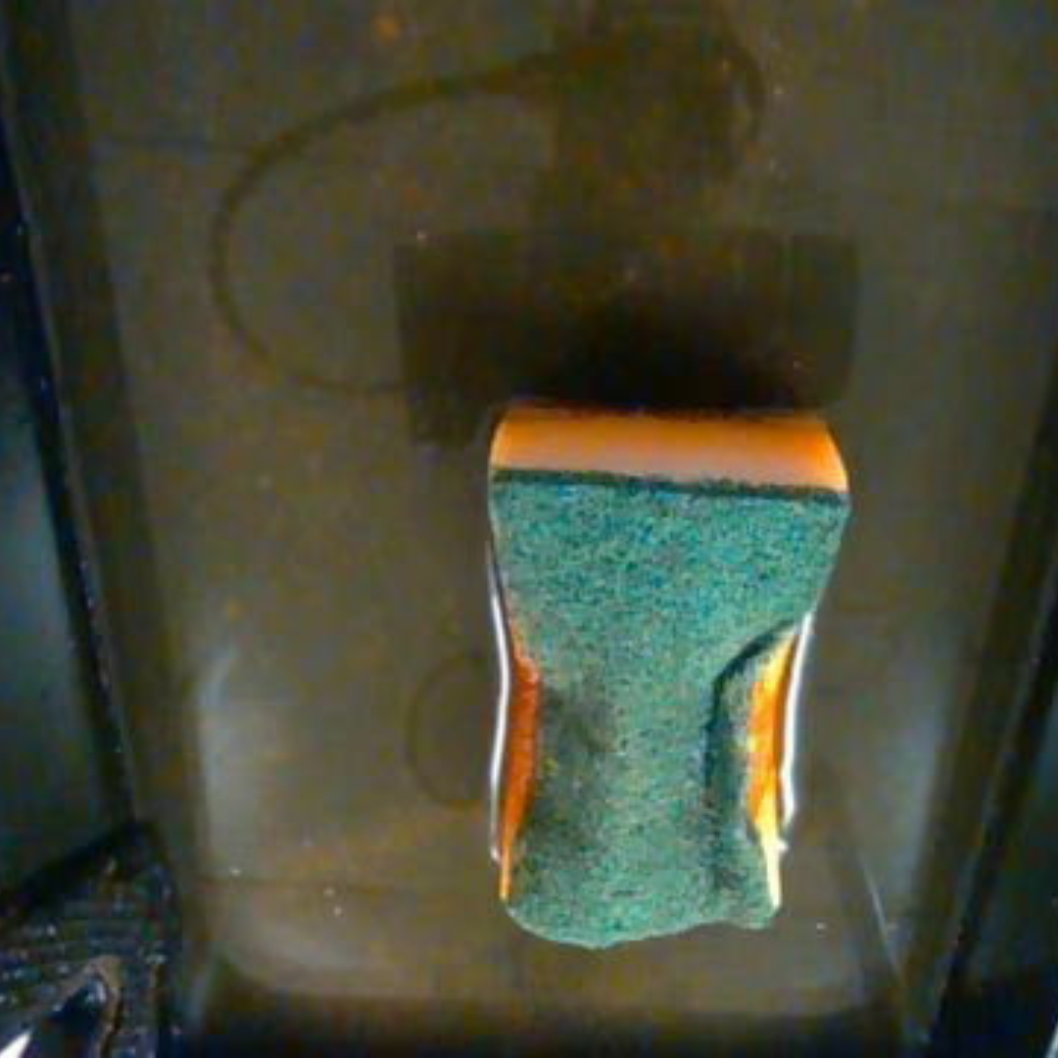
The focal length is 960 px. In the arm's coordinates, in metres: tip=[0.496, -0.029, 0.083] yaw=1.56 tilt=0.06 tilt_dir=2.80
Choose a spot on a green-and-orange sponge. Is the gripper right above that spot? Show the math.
Green-and-orange sponge: pixel (650, 706)
Spot straight below the gripper: (643, 614)
Error right in the image ~ 0.001 m
Error up in the image ~ -0.017 m
Image right, in the arm's axes = (cos(yaw), sin(yaw)) = (cos(1.56), sin(1.56)) = (0.011, 1.000)
Image up, in the arm's axes = (-sin(yaw), cos(yaw)) = (-1.000, 0.011)
Move = error right * image right + error up * image up = 0.001 * (0.011, 1.000) + (-0.017) * (-1.000, 0.011) = (0.017, 0.001) m
New position = tip + move = (0.496, -0.029) + (0.017, 0.001) = (0.513, -0.028) m
Length of the move = sqrt(0.017**2 + 0.001**2) = 0.017 m
Lined up (within 0.02 m)? 0.017 < 0.02, so yes
